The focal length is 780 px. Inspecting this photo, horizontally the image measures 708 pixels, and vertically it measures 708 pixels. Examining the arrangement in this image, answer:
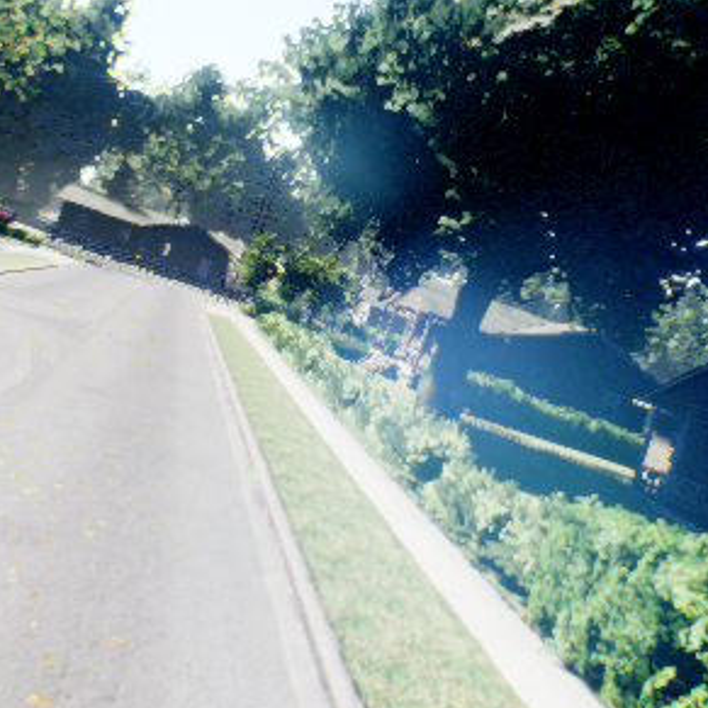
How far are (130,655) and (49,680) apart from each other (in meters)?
0.80

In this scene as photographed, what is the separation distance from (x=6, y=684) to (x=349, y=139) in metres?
23.0

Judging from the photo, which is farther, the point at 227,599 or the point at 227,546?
the point at 227,546

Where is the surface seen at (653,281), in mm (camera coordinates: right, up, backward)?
(8082, 2051, -20782)

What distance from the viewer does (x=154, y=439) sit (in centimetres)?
1376

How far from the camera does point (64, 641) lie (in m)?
6.53

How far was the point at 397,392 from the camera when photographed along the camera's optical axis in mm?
39739

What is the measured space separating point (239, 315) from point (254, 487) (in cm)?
4746

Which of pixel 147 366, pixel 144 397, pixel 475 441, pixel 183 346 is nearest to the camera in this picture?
pixel 144 397

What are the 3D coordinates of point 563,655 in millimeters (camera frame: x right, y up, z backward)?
(2527, -3546, -9901)

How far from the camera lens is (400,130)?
27.2 meters

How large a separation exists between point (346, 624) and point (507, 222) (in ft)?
59.6

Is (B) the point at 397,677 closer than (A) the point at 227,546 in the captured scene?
Yes

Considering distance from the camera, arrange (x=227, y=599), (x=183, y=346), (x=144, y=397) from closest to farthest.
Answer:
(x=227, y=599), (x=144, y=397), (x=183, y=346)

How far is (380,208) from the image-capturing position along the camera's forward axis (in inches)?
1175

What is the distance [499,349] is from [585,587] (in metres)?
37.4

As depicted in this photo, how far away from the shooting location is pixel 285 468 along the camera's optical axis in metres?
14.5

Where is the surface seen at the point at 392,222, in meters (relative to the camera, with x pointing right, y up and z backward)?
(1.56, 5.30, -30.29)

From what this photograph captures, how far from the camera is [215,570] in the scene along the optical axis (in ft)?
29.6

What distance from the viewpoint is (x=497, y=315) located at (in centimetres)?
4834

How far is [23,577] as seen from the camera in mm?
7295

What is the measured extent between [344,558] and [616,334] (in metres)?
51.8

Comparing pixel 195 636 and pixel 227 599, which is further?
pixel 227 599
